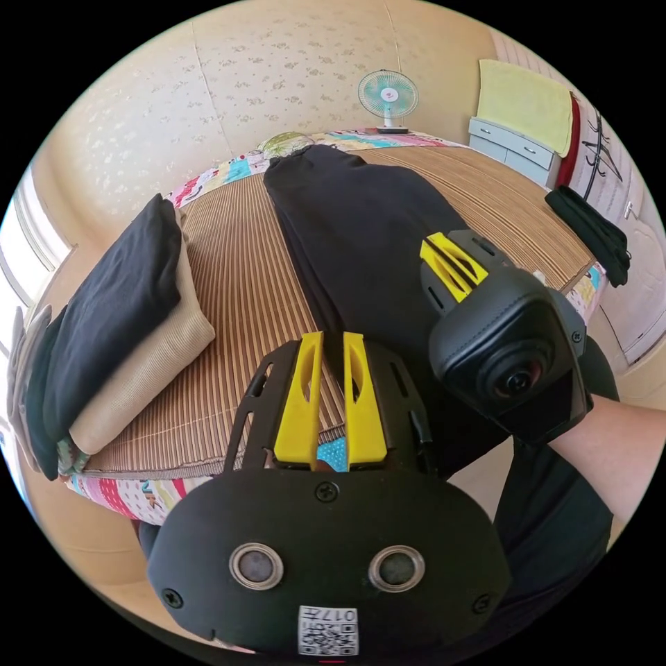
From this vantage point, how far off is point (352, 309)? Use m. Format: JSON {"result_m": 0.231}
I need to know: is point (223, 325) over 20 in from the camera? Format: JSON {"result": false}
